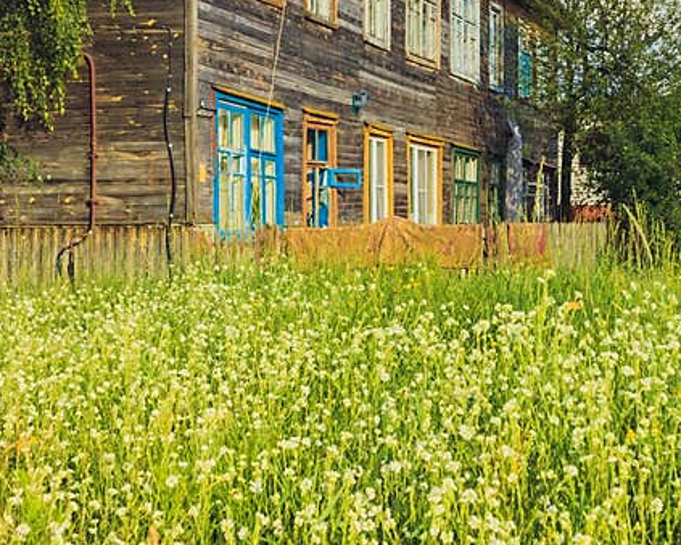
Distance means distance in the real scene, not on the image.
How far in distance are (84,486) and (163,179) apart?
984cm

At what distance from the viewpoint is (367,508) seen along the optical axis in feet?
13.0

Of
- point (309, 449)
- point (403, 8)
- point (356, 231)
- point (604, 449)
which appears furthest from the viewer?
point (403, 8)

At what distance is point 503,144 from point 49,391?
20.3 m

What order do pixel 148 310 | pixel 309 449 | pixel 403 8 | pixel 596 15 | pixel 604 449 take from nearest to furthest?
pixel 604 449, pixel 309 449, pixel 148 310, pixel 403 8, pixel 596 15

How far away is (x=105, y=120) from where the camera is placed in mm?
14519

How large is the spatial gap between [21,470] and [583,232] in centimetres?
1018

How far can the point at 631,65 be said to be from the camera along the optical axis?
24225mm

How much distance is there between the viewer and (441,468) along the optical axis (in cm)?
418

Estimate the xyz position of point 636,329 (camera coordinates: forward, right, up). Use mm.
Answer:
(5799, 1448, -281)

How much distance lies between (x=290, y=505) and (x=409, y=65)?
1698cm

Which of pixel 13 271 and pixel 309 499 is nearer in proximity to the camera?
pixel 309 499

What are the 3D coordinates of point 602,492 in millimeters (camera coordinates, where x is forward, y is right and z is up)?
(4027, 885, -743)

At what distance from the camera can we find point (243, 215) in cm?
1538

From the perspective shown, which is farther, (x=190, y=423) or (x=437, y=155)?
(x=437, y=155)

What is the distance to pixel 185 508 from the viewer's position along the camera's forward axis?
177 inches

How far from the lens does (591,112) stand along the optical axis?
24527mm

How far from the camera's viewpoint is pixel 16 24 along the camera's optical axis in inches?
553

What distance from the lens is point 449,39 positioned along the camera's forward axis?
2271 centimetres

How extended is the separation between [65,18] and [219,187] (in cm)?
267

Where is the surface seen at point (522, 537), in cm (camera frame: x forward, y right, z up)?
(389, 59, -86)

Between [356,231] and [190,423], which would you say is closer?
[190,423]

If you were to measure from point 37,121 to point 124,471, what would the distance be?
10.5 m
